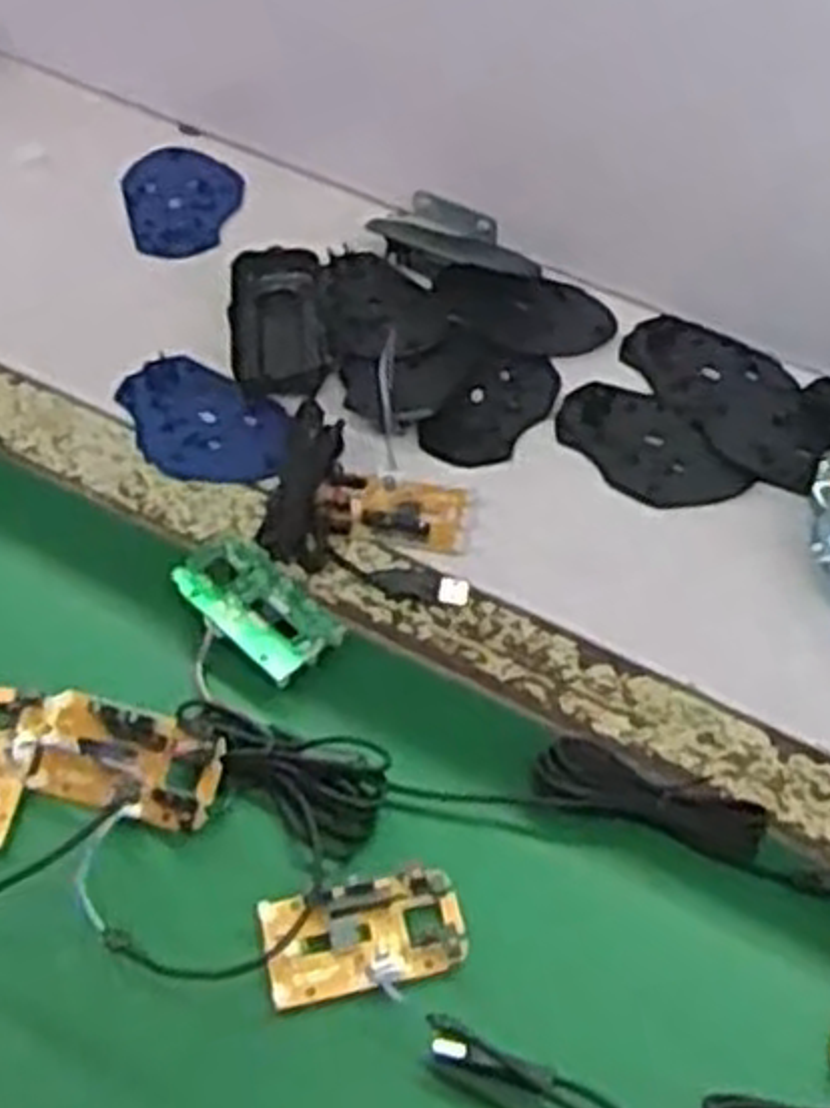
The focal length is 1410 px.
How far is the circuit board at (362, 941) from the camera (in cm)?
55.9
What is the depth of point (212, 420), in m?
0.76
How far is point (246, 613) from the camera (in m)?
0.65
